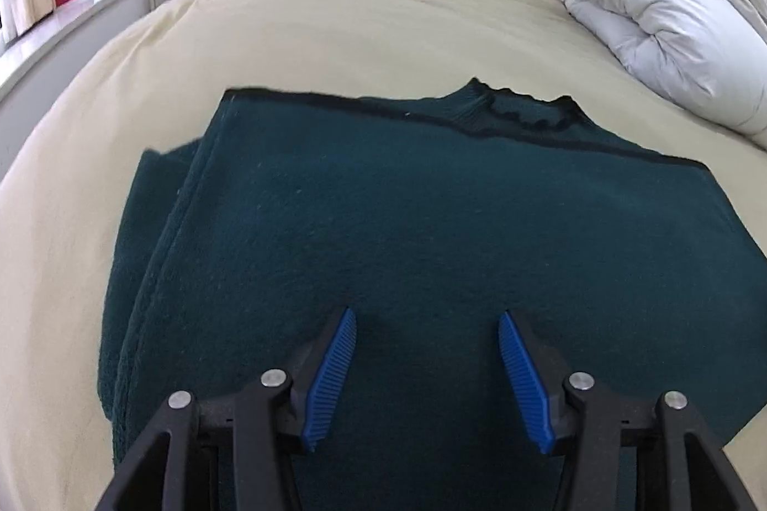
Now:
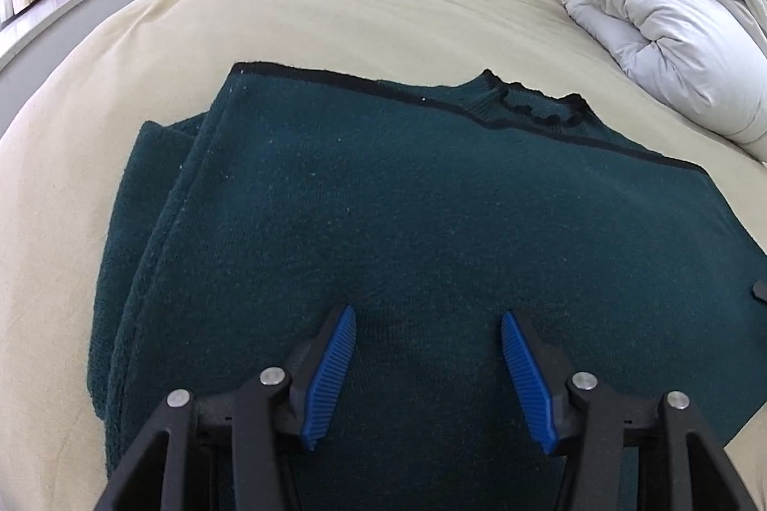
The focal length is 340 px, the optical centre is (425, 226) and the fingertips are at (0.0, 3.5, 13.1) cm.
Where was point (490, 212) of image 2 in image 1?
[470, 219]
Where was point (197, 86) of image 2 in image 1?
[193, 112]
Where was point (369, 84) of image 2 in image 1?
[353, 102]
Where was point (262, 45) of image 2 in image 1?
[255, 66]
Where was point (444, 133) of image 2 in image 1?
[427, 145]
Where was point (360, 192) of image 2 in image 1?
[343, 203]
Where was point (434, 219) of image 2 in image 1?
[414, 227]
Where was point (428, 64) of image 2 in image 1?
[418, 74]
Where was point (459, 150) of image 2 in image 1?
[438, 164]
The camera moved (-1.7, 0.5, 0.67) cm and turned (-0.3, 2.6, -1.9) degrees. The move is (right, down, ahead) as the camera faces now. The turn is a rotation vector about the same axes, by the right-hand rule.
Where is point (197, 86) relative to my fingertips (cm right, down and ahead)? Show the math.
Same point in image 1: (193, 112)
Lens distortion: significant, but it mostly cancels in the depth
Without the rotation = (193, 112) rotated by (0.3, -2.6, 1.9) degrees = (173, 98)
Shift in x = 173 − 197 = -24 px
Pixels from centre = 173 − 425 = -252 px
Depth = (focal length × move right − pixels from centre × move ahead) ÷ shift = (340 × (-1.7) − (-252) × 0.67) ÷ (-24) = (-578 − (-168.84)) ÷ (-24) = -409.16 ÷ (-24) = 17.0 cm
Right of the camera ≈ -14.8 cm
Down from the camera ≈ -9.1 cm
From the fingertips = (right, down, depth) − fingertips = (-14.8, -9.1, 17.0) − (0.0, 3.5, 13.1) = (-14.8, -12.6, 3.9) cm
Would the fingertips close on that exact spot? no
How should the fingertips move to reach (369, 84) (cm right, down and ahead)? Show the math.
Same point in image 1: (353, 102)
Lens distortion: small
Without the rotation = (353, 102) rotated by (0.3, -2.6, 1.9) degrees = (341, 96)
Shift in x = 341 − 369 = -28 px
Pixels from centre = 341 − 425 = -84 px
Depth = (focal length × move right − pixels from centre × move ahead) ÷ shift = (340 × (-1.7) − (-84) × 0.67) ÷ (-28) = (-578 − (-56.28)) ÷ (-28) = -521.72 ÷ (-28) = 18.6 cm
Right of the camera ≈ -3.3 cm
Down from the camera ≈ -8.4 cm
From the fingertips = (right, down, depth) − fingertips = (-3.3, -8.4, 18.6) − (0.0, 3.5, 13.1) = (-3.3, -11.9, 5.5) cm
Would the fingertips close on that exact spot? no
